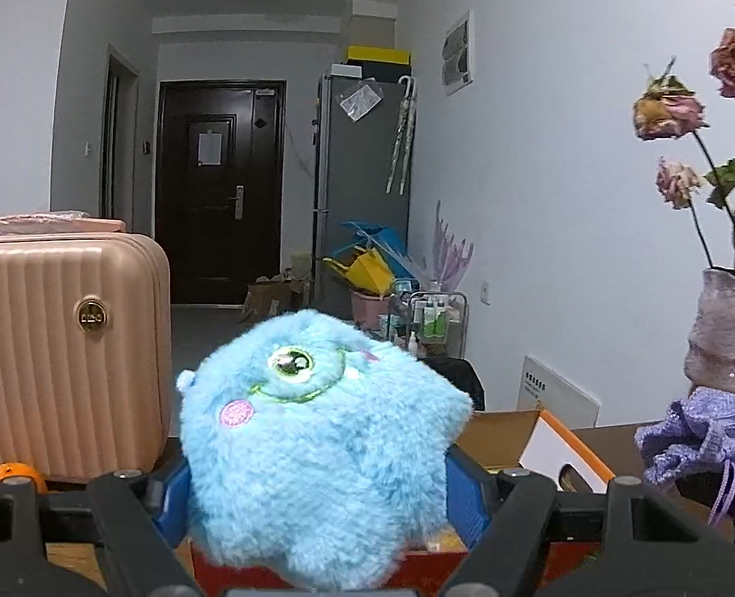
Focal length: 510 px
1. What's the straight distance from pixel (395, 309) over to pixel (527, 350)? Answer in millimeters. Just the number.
797
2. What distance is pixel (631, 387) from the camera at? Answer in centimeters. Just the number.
104.0
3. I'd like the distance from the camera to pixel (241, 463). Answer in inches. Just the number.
4.6
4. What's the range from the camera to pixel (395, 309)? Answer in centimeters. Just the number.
225.0
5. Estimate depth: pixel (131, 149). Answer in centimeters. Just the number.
357.1
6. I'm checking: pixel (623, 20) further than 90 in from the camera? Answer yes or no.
No.
